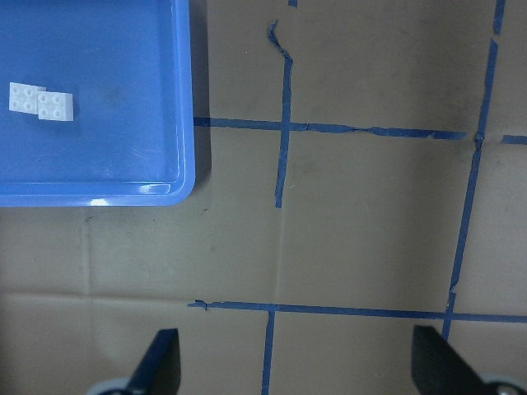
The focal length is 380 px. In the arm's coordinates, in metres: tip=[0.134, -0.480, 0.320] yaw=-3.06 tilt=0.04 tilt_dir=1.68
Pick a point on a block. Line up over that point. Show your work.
Block: at (22, 95)
Where the gripper would land: (275, 205)
Gap right in the image ≈ -0.288 m
Gap up in the image ≈ 0.141 m
Image right, in the arm's axes = (cos(yaw), sin(yaw)) = (cos(-3.06), sin(-3.06)) = (-0.997, -0.082)
Image up, in the arm's axes = (-sin(yaw), cos(yaw)) = (0.082, -0.997)
Move = gap right × image right + gap up × image up = -0.288 × (-0.997, -0.082) + 0.141 × (0.082, -0.997) = (0.299, -0.117) m
Goal = tip + move = (0.134, -0.480) + (0.299, -0.117) = (0.433, -0.597) m
Distance to move = √(0.299² + (-0.117)²) = 0.321 m
Lined up already (within 0.02 m)? 0.321 ≥ 0.02, so no
